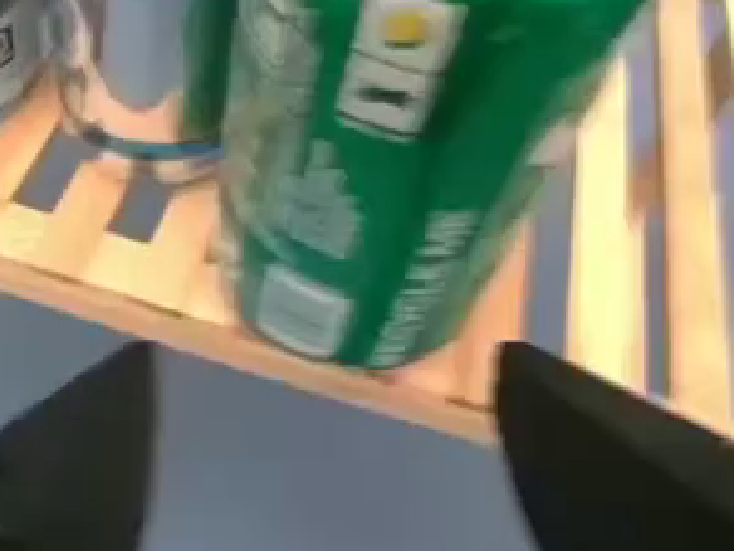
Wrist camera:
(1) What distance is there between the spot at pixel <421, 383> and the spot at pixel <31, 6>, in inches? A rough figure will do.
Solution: 5 inches
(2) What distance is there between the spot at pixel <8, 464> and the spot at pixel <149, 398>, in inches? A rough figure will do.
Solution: 1 inch
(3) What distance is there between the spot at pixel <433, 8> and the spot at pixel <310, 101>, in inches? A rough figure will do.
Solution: 1 inch
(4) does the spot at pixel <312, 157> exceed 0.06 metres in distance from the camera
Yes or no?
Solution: yes
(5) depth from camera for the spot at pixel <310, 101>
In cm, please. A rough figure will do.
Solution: 13 centimetres
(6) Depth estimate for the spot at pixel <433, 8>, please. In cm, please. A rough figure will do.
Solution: 11 centimetres
